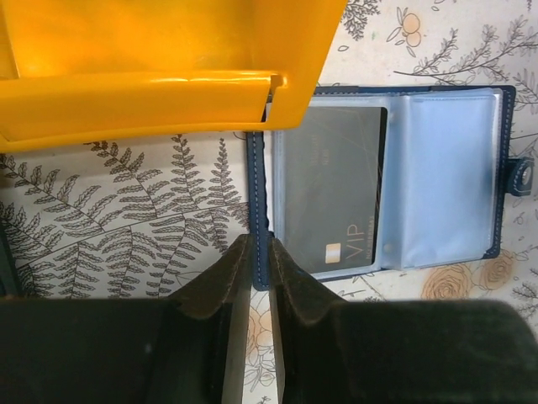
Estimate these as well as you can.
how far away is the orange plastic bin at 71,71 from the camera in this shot ~13.3 cm
